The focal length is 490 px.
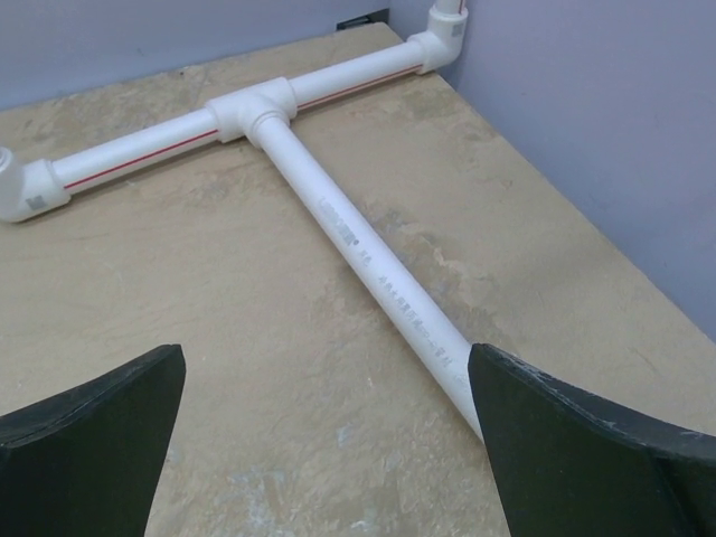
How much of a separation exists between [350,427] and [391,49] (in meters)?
0.319

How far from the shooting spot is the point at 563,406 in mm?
96

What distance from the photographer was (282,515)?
220mm

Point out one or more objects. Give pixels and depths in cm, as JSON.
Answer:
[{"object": "white pipe", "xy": [374, 269], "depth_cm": 27.6}]

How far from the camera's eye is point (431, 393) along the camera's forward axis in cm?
25.9

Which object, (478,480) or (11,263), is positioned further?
(11,263)

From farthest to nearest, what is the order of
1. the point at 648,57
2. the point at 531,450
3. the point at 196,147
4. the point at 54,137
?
1. the point at 54,137
2. the point at 196,147
3. the point at 648,57
4. the point at 531,450

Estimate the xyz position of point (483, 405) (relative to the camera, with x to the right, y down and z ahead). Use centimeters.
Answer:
(3.3, 3.6, 12.9)

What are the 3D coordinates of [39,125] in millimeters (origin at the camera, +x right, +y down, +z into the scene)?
(-270, -121, 395)

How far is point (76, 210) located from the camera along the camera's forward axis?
1.092ft

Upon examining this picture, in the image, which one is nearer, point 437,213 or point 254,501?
point 254,501

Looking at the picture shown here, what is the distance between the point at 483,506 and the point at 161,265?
0.230 metres

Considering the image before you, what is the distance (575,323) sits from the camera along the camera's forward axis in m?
0.288

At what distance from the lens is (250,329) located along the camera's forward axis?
279 mm

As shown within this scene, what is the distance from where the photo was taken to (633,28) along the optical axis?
298mm

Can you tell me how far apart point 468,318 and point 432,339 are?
0.048 meters

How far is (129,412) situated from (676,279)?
0.336 meters

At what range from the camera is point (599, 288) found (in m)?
0.305
